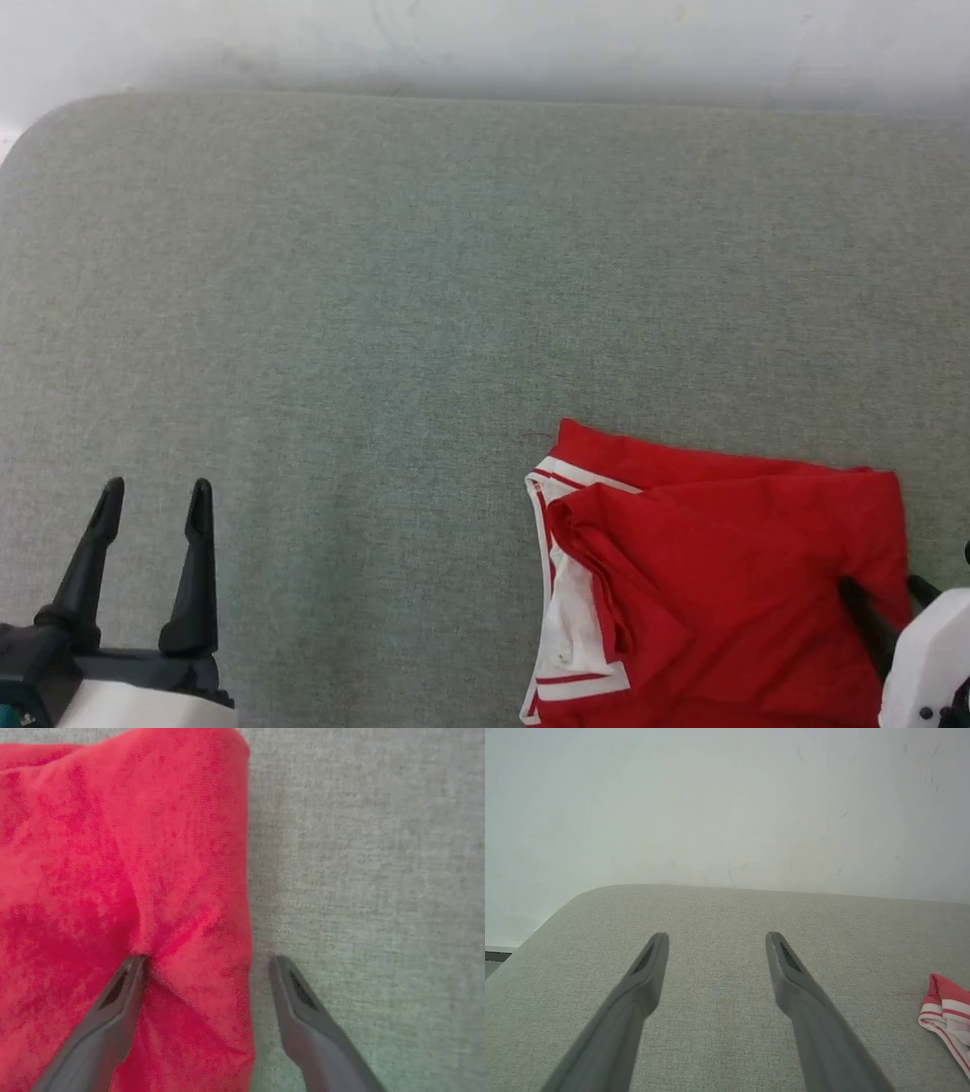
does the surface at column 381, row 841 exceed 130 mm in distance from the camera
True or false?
false
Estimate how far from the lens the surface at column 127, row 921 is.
102 mm
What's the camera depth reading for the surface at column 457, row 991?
99 mm
